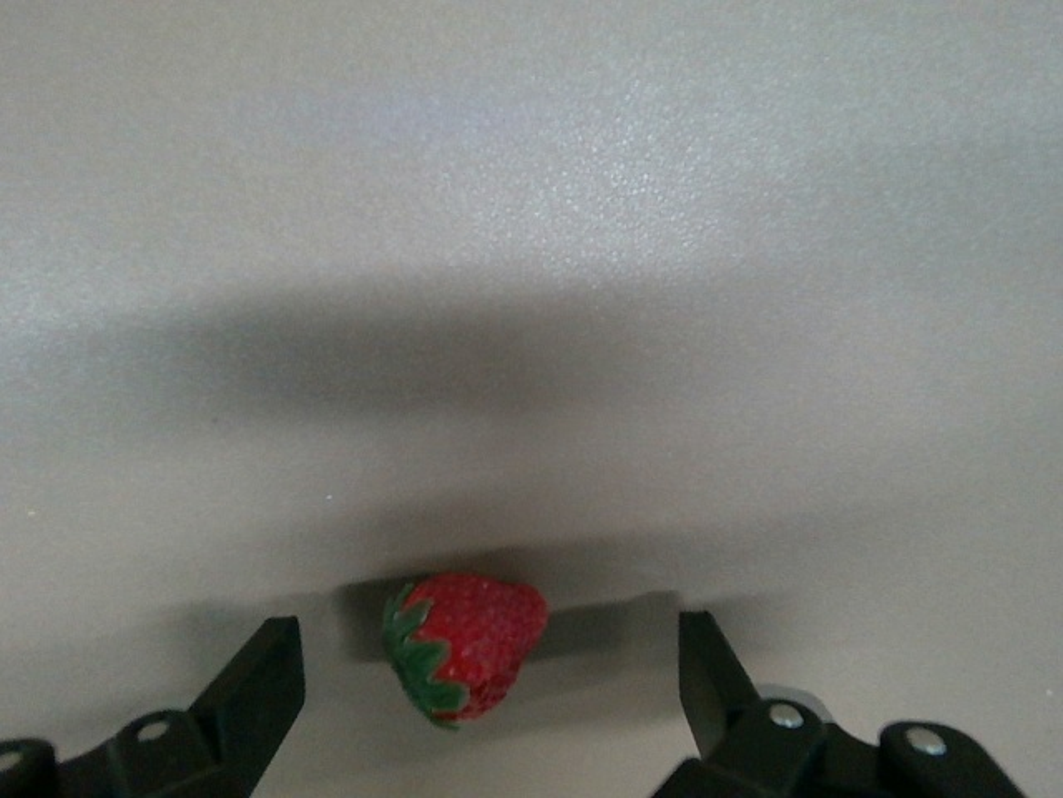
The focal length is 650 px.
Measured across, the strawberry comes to 33 millimeters.
